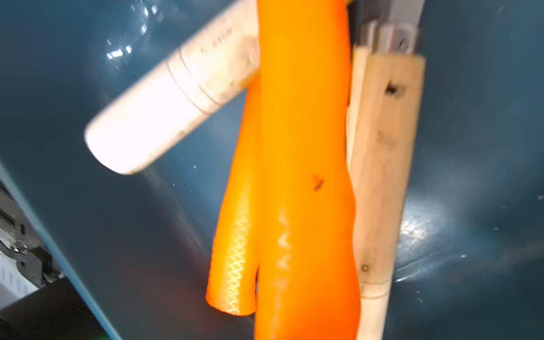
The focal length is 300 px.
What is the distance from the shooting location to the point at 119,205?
0.596 feet

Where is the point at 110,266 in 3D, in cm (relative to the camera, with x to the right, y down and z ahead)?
(-8.2, 4.7, 16.4)

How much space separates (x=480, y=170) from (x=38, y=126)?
217 mm

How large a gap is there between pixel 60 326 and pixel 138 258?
102mm

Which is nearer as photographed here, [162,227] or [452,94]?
[452,94]

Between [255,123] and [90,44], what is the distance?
10.7 centimetres

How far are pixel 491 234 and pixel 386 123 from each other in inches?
3.21

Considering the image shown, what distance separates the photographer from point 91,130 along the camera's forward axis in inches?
4.92

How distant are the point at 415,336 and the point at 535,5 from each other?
0.459 feet

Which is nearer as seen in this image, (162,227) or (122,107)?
(122,107)

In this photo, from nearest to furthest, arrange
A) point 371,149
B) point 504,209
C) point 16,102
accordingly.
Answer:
point 371,149 < point 504,209 < point 16,102

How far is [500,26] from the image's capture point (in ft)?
0.36

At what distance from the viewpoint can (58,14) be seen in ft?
0.55

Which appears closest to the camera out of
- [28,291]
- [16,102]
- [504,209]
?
[504,209]

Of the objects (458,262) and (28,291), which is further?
(28,291)

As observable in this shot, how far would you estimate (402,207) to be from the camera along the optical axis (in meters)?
0.10

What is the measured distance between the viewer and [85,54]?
0.618ft

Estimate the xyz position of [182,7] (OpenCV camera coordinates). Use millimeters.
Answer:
(-46, -79, 173)

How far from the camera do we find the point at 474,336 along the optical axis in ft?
0.37

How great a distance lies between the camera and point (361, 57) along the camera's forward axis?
0.329ft

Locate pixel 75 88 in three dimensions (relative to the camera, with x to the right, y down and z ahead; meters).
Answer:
(-0.109, -0.042, 0.188)

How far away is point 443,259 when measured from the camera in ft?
0.45
